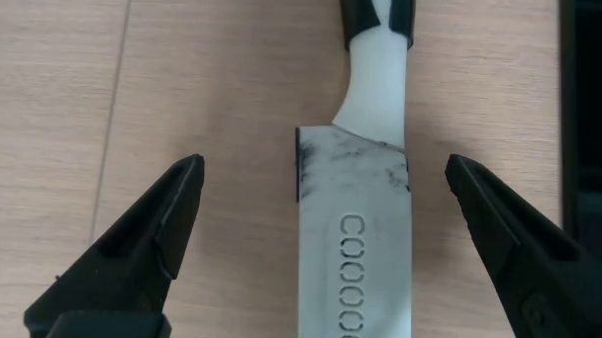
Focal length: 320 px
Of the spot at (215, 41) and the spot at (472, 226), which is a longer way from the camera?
spot at (215, 41)
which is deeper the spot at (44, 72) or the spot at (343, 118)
spot at (44, 72)
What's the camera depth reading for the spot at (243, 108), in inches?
5.8
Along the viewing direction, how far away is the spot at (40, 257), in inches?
5.5
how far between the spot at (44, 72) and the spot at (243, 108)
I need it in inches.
4.0
